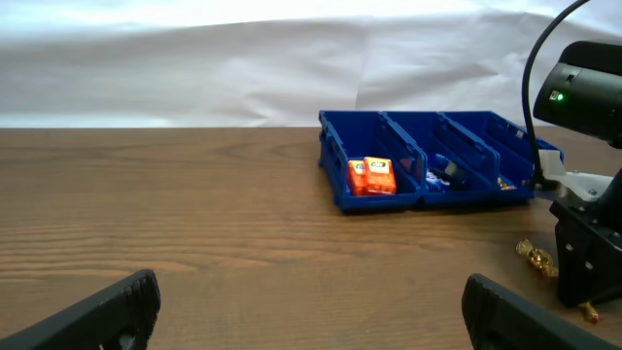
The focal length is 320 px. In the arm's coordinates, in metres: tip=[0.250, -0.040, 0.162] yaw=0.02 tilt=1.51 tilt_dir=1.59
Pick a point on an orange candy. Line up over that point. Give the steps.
Orange candy: pixel (379, 166)
Where the gripper would land: below the image
Offset right in the image ≈ 0.085 m
Offset up in the image ≈ 0.296 m
Image right, in the arm's axes = (cos(yaw), sin(yaw)) = (cos(0.02), sin(0.02)) = (1.000, 0.020)
Image up, in the arm's axes = (-sin(yaw), cos(yaw)) = (-0.020, 1.000)
Move = offset right * image right + offset up * image up = 0.085 * (1.000, 0.020) + 0.296 * (-0.020, 1.000) = (0.079, 0.298) m
Target = tip + move = (0.250, -0.040) + (0.079, 0.298) = (0.329, 0.258) m
Distance to move = sqrt(0.079^2 + 0.298^2) = 0.308 m
Lined up before moving (within 0.02 m)? 0.308 >= 0.02, so no
